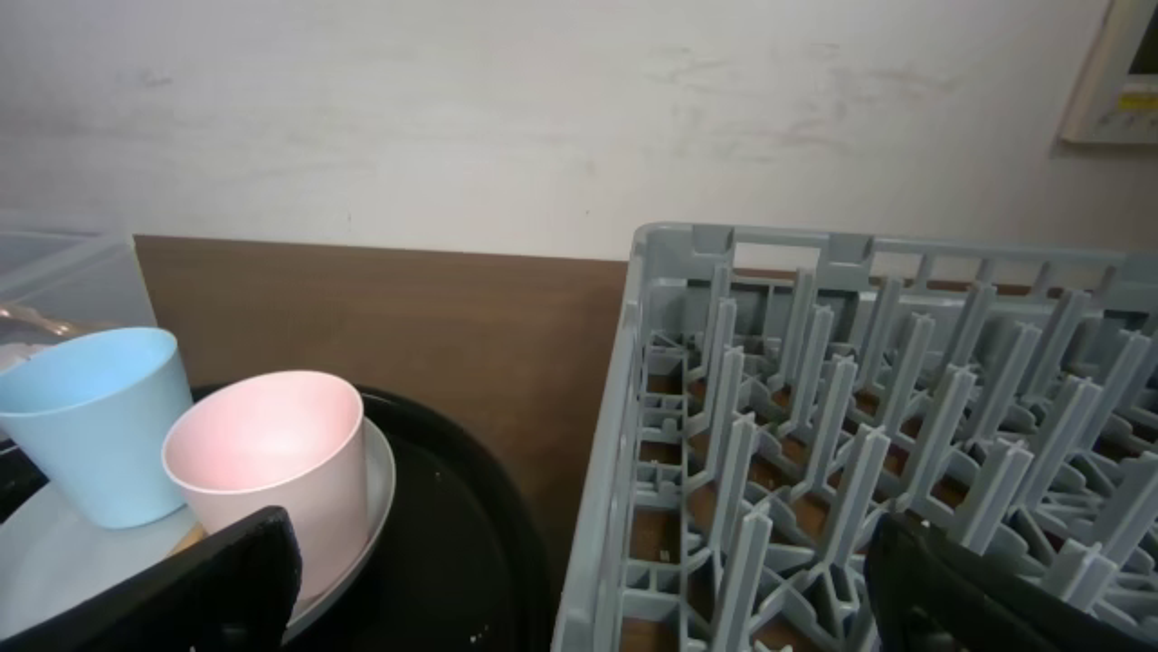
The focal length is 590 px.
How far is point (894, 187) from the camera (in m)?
0.55
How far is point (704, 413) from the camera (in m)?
0.37
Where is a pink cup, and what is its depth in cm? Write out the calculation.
Position in the image: (263, 446)
Edges: (213, 393), (364, 544)
Apparent size = √((364 − 213)² + (544 − 393)²) = 214 px
Real size ≈ 9.5 cm
Distance from the camera = focal length × real size / apparent size = 590 × 9.5 / 214 = 26.2 cm
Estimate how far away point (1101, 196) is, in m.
0.54
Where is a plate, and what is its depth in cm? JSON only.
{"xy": [66, 558], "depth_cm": 28.6}
